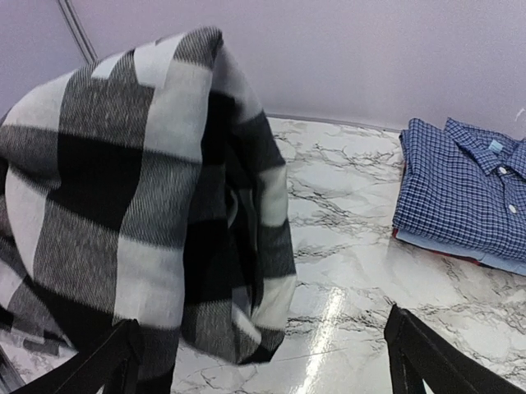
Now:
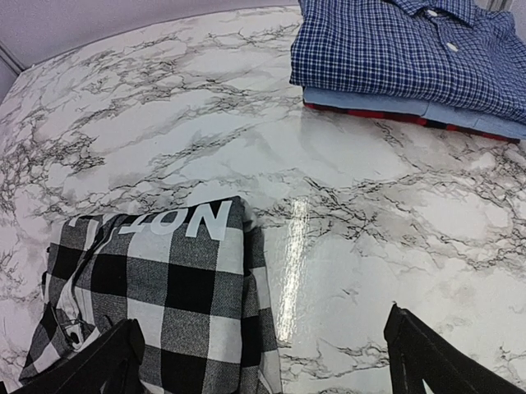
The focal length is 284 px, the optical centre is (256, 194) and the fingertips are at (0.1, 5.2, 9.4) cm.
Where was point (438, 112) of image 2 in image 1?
[491, 259]
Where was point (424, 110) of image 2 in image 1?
[481, 257]
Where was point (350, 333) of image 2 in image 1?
out of view
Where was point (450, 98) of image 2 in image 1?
[502, 253]
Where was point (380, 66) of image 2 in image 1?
[459, 226]
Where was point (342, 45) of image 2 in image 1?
[435, 204]
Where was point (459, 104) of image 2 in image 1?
[507, 257]
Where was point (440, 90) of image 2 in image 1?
[496, 247]
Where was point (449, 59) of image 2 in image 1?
[508, 222]
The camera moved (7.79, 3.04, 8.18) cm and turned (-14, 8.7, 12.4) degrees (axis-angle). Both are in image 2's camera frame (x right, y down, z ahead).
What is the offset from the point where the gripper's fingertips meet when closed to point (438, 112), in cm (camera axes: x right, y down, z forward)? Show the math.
Match in image 1: (491, 259)
Lens distortion: too large to triangulate
Depth ≈ 22.5 cm
Right of the camera ≈ 17.5 cm
Down from the camera ≈ -7.9 cm
From the fingertips = (right, down, depth) - fingertips = (17.5, -7.9, 22.5) - (0.1, 5.2, 9.4) = (17.4, -13.1, 13.1) cm
Between the fingers? no
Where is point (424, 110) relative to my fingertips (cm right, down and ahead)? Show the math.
Match in image 1: (481, 257)
Lens distortion: too large to triangulate
Depth ≈ 23.1 cm
Right of the camera ≈ 16.2 cm
Down from the camera ≈ -8.1 cm
From the fingertips = (right, down, depth) - fingertips = (16.2, -8.1, 23.1) - (0.1, 5.2, 9.4) = (16.1, -13.3, 13.7) cm
Between the fingers? no
